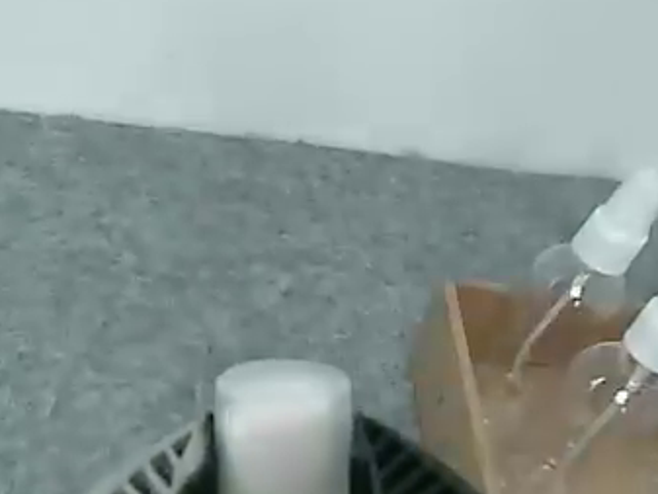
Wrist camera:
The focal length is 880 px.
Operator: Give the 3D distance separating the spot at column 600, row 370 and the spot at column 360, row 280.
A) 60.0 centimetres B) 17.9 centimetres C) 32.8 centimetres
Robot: B
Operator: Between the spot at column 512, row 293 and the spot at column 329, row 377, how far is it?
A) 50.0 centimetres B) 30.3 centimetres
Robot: B
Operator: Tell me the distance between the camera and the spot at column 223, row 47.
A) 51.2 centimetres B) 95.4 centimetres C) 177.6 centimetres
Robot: A
